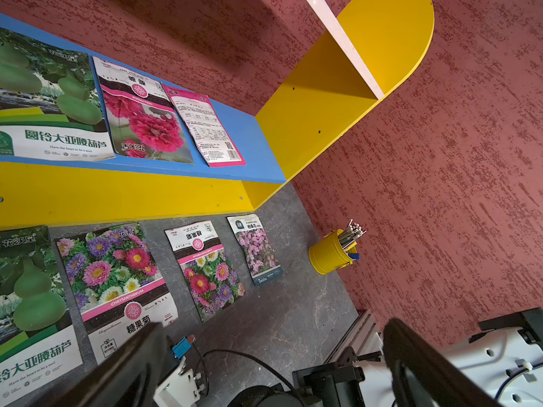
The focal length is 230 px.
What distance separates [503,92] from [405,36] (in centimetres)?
39.7

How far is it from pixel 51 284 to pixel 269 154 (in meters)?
0.45

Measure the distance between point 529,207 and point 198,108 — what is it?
0.81 m

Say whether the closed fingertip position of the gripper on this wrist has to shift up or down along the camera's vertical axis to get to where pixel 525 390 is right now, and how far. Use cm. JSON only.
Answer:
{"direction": "down", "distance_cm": 11.1}

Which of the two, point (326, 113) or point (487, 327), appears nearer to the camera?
point (487, 327)

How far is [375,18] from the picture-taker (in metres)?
0.43

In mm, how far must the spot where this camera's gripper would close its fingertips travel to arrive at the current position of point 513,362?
283

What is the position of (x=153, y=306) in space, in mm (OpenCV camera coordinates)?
(-183, 150, 358)

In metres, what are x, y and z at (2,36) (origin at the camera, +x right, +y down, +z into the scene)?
(-0.301, -0.175, 0.257)

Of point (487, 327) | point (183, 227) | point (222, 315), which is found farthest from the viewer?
point (183, 227)

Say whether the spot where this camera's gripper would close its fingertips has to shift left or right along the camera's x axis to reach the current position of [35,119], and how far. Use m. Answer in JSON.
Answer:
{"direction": "left", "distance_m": 0.243}

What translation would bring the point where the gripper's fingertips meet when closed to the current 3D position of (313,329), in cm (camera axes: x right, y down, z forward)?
(10.5, 24.6, 48.1)

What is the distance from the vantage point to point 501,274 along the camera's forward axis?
1.948 feet

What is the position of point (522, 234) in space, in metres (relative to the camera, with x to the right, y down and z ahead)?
(0.629, 0.073, 0.568)

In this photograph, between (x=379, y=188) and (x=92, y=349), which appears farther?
(x=379, y=188)

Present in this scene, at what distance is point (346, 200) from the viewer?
83.8cm

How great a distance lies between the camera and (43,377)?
0.25 meters

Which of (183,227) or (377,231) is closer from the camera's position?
(183,227)

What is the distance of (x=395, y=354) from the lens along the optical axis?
0.09 m

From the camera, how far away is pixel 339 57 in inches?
18.70

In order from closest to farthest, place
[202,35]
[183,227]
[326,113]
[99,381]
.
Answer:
[99,381]
[183,227]
[326,113]
[202,35]

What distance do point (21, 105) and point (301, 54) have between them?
68.0cm

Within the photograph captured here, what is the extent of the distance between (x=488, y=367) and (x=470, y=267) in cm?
52.8

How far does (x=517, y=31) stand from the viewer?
1.834 feet

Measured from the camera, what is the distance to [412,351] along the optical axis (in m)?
0.08

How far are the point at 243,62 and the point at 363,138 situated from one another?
45.7 centimetres

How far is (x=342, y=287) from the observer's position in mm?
766
